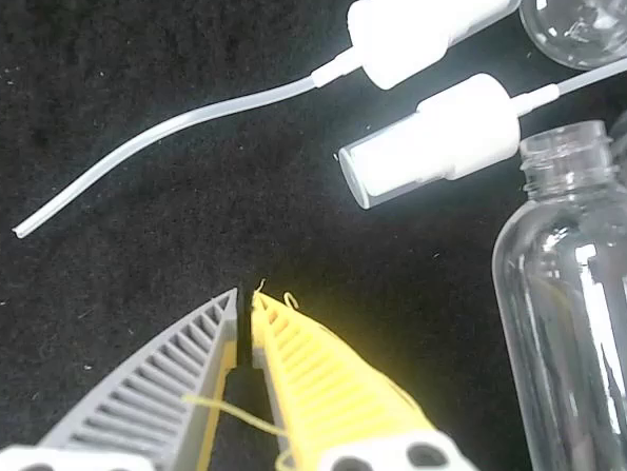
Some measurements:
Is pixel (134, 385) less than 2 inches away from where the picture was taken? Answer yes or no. No
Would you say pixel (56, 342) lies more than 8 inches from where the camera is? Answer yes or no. No
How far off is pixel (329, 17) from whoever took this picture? 6.5 inches
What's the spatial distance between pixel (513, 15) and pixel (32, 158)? 6.8 inches
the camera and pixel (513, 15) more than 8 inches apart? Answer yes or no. No
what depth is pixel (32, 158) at 6.5 inches
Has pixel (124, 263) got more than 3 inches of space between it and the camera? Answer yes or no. Yes
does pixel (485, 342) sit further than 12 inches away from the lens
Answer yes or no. No
